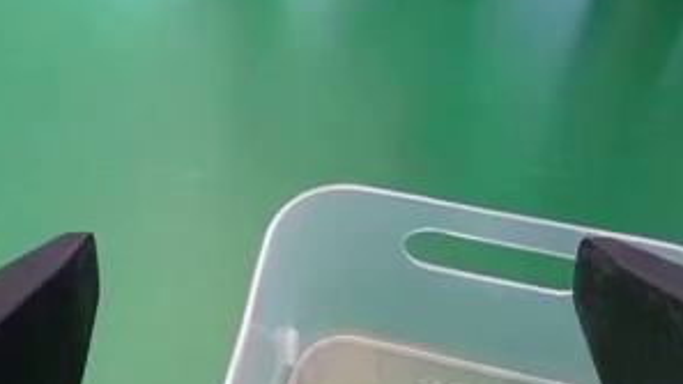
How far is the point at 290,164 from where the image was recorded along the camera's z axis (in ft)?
1.117

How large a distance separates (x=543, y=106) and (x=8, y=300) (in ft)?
1.070

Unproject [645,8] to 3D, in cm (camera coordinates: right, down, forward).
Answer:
(16.3, -10.0, 41.9)

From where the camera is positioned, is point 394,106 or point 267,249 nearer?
point 267,249

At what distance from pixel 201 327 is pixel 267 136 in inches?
3.99

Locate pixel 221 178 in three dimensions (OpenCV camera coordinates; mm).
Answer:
(-55, -6, 334)

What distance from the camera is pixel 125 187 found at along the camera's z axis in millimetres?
328

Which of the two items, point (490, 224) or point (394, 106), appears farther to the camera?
point (394, 106)

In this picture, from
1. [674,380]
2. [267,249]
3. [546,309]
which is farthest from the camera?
[546,309]

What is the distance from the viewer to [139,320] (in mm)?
290

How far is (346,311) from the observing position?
0.277 m

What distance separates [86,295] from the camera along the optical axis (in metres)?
0.097

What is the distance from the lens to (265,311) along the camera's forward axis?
222 millimetres

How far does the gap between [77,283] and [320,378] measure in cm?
19.5

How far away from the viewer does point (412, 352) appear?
0.937 ft

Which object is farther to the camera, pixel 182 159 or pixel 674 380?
pixel 182 159

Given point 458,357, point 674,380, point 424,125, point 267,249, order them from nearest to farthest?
point 674,380, point 267,249, point 458,357, point 424,125

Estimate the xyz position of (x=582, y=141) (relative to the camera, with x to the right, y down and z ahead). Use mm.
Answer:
(110, -24, 359)

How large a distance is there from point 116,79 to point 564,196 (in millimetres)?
221

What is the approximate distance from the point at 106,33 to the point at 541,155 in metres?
0.230

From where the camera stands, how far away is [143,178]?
331mm

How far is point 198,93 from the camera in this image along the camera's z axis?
365mm

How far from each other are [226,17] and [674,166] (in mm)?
232
